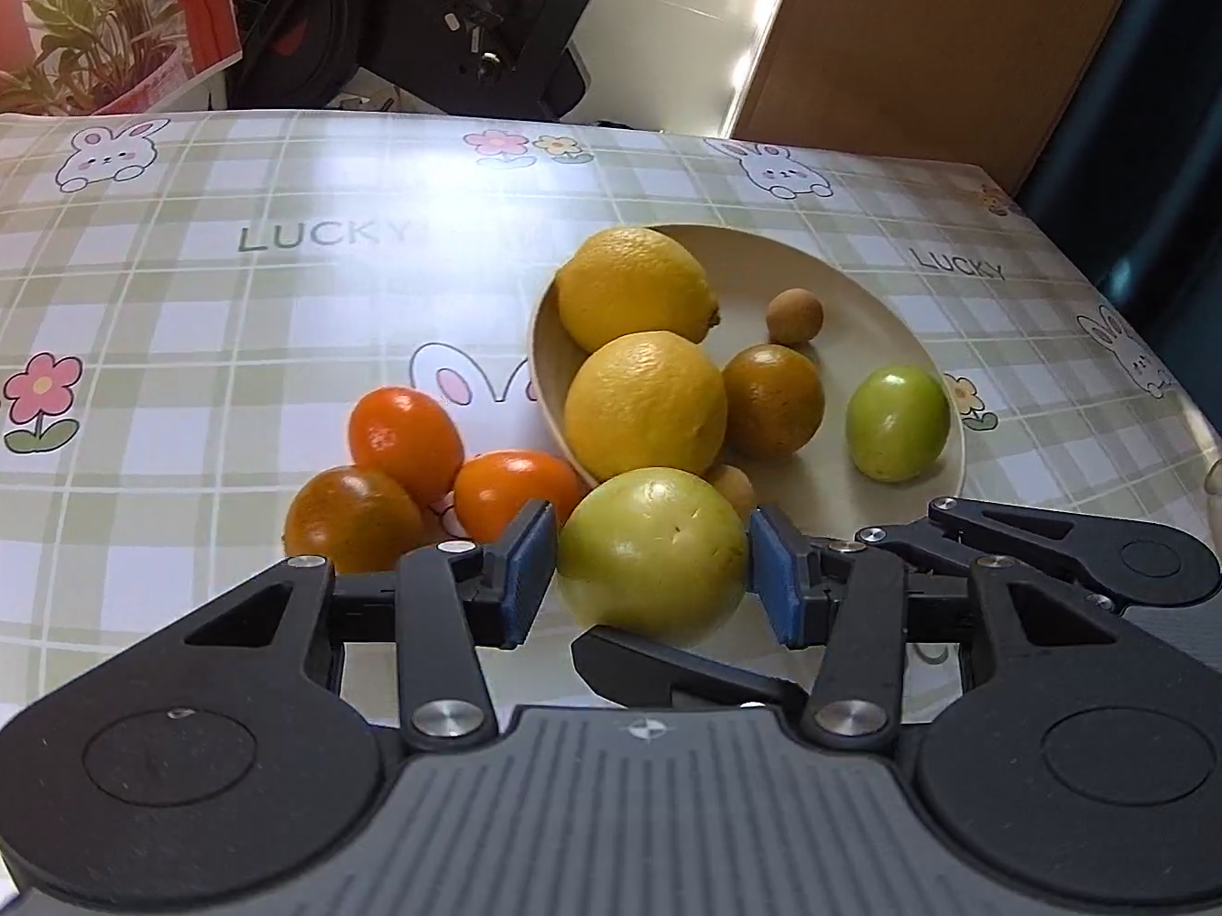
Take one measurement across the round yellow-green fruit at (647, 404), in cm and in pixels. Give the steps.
True span ~ 5.3 cm
Edges: (564, 410), (726, 399)
Span in the image = sqrt((726 - 564)**2 + (410 - 399)**2) = 162 px
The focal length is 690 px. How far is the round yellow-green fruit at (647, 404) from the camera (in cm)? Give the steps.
Distance from the camera = focal length * true span / span in the image = 690 * 5.3 / 162 = 22.6 cm
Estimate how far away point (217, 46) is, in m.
0.867
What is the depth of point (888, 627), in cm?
7.7
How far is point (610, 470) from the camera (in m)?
0.216
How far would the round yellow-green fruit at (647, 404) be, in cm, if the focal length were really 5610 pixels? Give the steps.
Distance from the camera = focal length * true span / span in the image = 5610 * 5.3 / 162 = 183.5 cm
